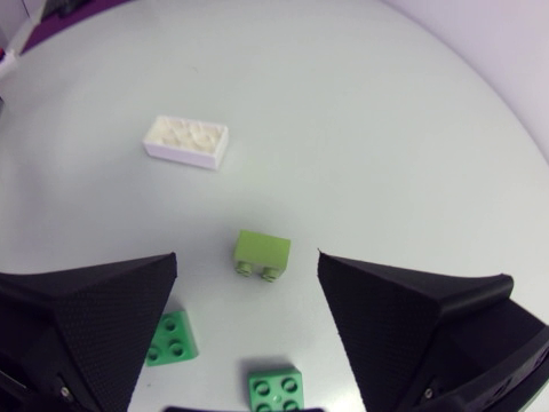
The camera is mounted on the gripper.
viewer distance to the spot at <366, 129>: 24.7 cm
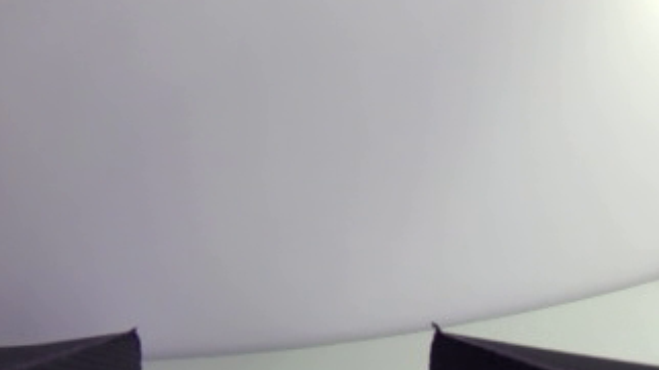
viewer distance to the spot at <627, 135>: 81.7 cm
